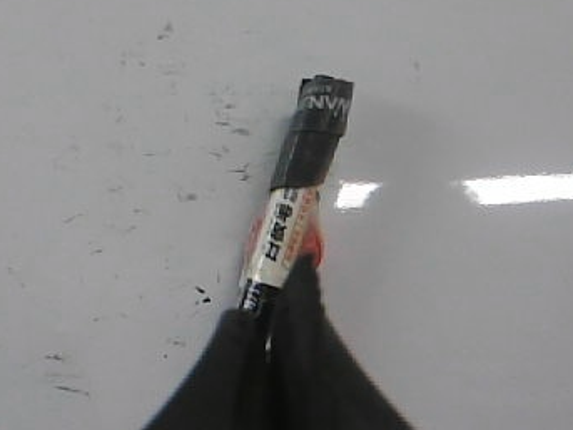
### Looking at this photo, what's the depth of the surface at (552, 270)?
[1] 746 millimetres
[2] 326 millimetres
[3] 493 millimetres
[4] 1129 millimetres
2

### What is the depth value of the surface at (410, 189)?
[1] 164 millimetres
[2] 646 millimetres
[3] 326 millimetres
3

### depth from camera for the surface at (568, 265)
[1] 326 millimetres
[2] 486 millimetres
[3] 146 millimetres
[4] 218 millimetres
1

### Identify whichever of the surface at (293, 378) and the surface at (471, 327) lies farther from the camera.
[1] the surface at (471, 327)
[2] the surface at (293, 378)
1

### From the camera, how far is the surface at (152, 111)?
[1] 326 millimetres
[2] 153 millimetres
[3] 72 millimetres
1

